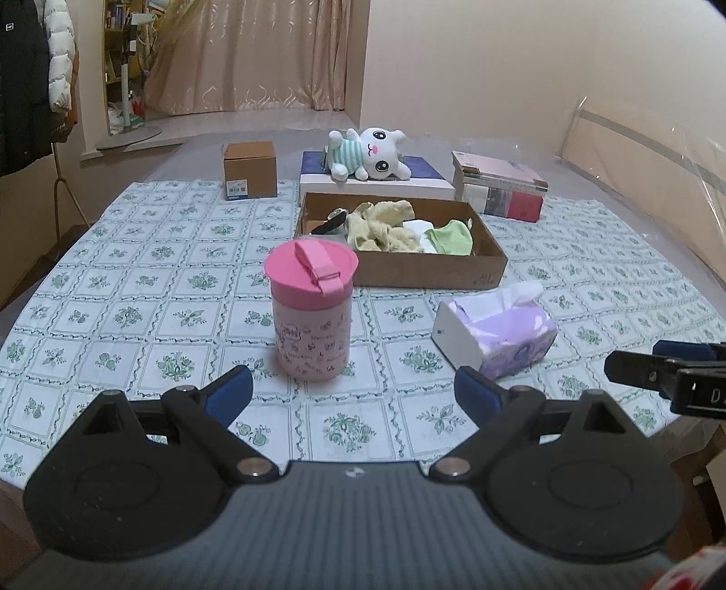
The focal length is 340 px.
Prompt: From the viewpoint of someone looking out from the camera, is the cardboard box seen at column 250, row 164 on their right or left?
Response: left

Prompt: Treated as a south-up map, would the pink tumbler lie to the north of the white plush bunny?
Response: yes

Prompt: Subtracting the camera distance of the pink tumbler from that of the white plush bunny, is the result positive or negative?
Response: positive

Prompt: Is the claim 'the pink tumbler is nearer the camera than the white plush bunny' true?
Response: yes

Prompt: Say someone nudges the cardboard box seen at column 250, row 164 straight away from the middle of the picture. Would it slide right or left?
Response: left

